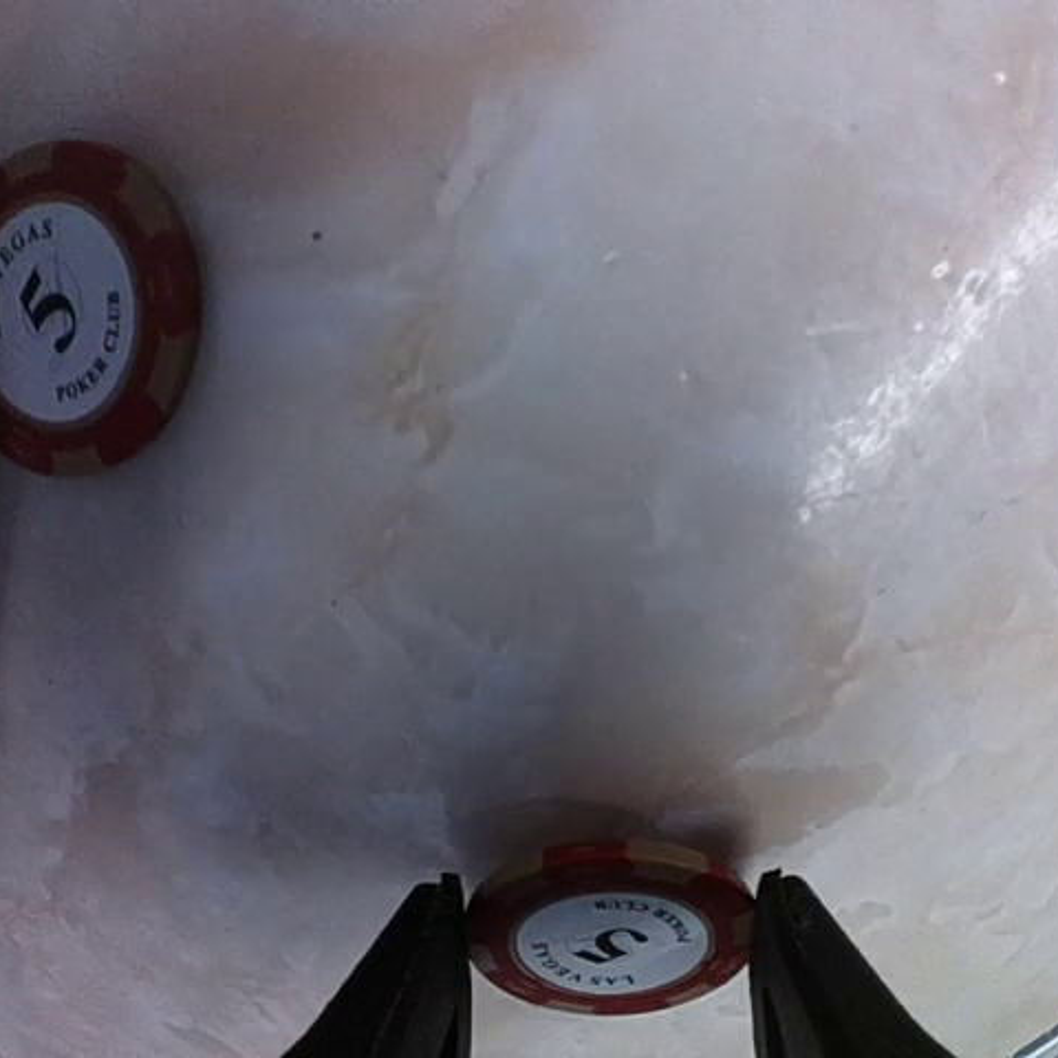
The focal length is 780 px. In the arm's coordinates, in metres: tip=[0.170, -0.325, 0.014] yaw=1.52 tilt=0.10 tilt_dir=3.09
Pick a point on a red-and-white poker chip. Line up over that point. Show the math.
Red-and-white poker chip: pixel (69, 281)
Where the gripper would land: (606, 915)
Error right in the picture ≈ -0.058 m
Error up in the picture ≈ 0.083 m
Picture right, in the arm's axes = (cos(yaw), sin(yaw)) = (cos(1.52), sin(1.52)) = (0.051, 0.999)
Picture up, in the arm's axes = (-sin(yaw), cos(yaw)) = (-0.999, 0.051)
Move = error right × picture right + error up × picture up = -0.058 × (0.051, 0.999) + 0.083 × (-0.999, 0.051) = (-0.086, -0.054) m
Target = tip + move = (0.170, -0.325) + (-0.086, -0.054) = (0.084, -0.379) m
Length of the move = √((-0.086)² + (-0.054)²) = 0.102 m
Lined up before moving (within 0.02 m)? 0.102 ≥ 0.02, so no
